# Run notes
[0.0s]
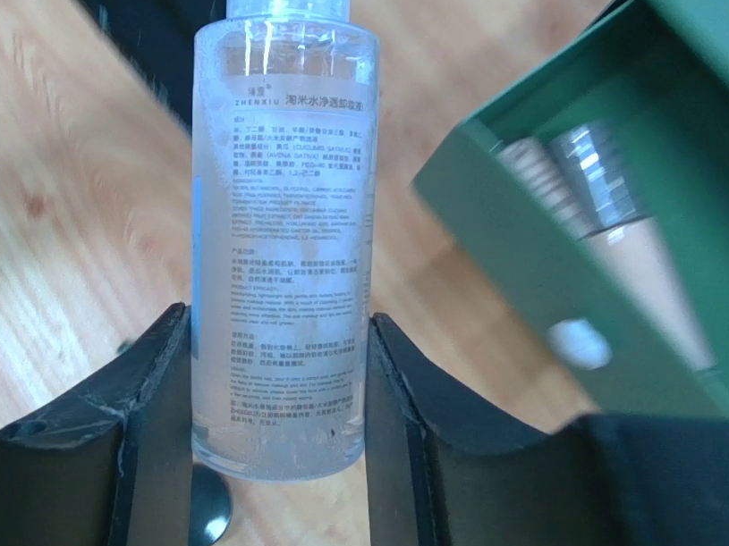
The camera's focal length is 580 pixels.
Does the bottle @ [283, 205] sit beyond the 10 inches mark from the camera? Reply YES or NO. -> NO
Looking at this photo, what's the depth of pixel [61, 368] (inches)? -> 13.2 inches
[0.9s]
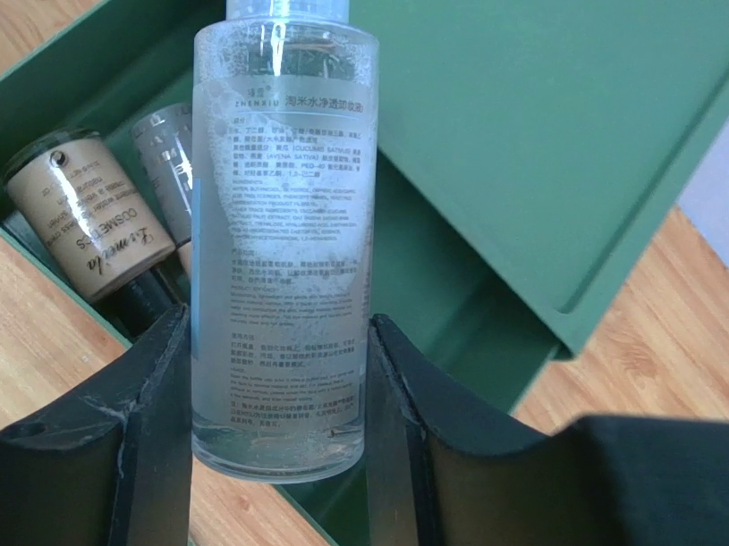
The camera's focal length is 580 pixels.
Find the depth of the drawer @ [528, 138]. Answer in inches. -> 8.1 inches
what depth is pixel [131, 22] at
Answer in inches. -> 7.1 inches
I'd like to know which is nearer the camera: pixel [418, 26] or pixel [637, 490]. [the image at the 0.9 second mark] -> pixel [637, 490]
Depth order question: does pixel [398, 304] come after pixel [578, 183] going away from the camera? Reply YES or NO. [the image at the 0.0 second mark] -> YES
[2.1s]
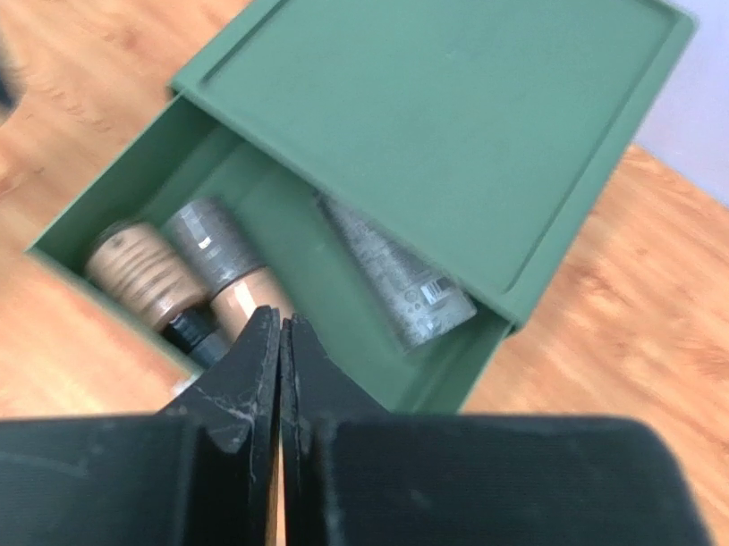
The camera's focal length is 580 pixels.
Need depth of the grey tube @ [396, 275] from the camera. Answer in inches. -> 11.5 inches
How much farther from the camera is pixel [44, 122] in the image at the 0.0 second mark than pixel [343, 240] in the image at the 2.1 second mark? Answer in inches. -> 2.3 inches
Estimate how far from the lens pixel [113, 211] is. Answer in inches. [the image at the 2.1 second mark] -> 10.5 inches
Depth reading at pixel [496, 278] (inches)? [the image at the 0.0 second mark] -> 10.3 inches
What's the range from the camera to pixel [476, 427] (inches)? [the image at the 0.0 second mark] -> 3.1 inches
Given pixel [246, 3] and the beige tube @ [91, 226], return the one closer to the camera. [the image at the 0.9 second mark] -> pixel [246, 3]
